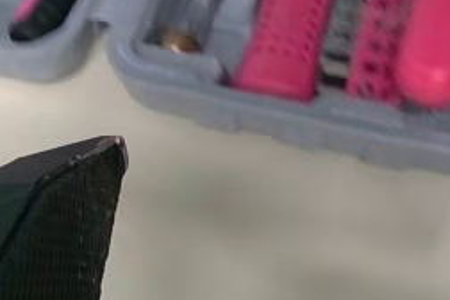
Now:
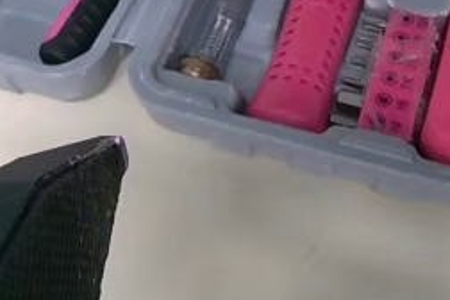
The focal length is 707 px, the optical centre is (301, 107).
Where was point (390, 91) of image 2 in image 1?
[376, 59]
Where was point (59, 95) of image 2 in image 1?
[32, 75]
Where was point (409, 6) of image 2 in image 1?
out of view
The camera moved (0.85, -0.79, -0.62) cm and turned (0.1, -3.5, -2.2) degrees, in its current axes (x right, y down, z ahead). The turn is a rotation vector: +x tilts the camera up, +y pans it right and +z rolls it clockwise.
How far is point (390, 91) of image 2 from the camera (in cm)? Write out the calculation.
In image 1: (376, 59)
Lens distortion: small
Without the rotation = (376, 59) rotated by (-0.1, 3.5, 2.2) degrees = (422, 64)
Disparity in x = 422 − 390 = 32 px
Pixels from centre = 422 − 301 = 121 px
Depth = (focal length × move right − pixels from centre × move ahead) ÷ disparity = (707 × 0.85 − 121 × (-0.62)) ÷ 32 = (600.95 − (-75.02)) ÷ 32 = 675.97 ÷ 32 = 21.1 cm
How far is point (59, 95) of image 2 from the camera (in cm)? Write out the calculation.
In image 1: (32, 75)
Lens distortion: small
Without the rotation = (32, 75) rotated by (-0.1, 3.5, 2.2) degrees = (82, 68)
Disparity in y = 68 − 95 = -27 px
Pixels from centre = 68 − 107 = -39 px
Depth = (focal length × move down − pixels from centre × move ahead) ÷ disparity = (707 × (-0.79) − (-39) × (-0.62)) ÷ (-27) = (-558.53 − 24.18) ÷ (-27) = -582.71 ÷ (-27) = 21.6 cm
